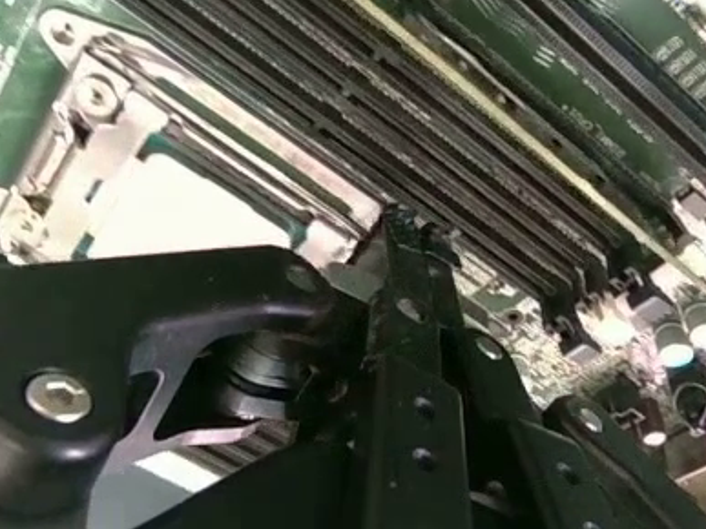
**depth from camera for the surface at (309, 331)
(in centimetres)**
10.8

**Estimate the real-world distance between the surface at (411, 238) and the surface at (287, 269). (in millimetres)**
42

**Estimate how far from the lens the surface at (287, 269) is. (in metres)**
0.110

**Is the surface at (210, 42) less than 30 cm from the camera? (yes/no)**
yes

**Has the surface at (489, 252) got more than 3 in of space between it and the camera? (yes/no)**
yes

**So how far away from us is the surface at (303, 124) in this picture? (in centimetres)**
15.9

